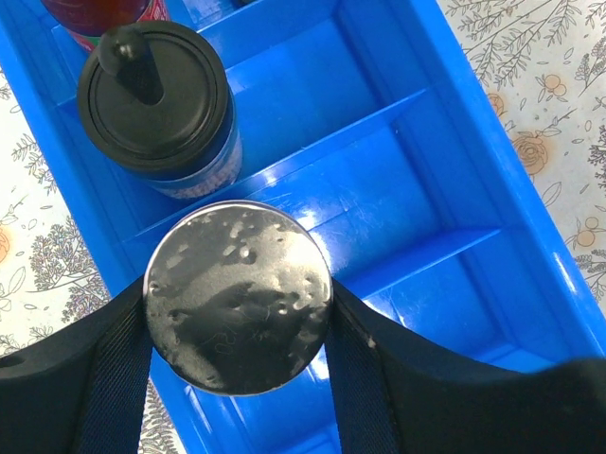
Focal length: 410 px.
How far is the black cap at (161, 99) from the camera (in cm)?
16.3
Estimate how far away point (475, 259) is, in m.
0.248
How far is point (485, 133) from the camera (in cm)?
18.6
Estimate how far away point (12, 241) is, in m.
0.279
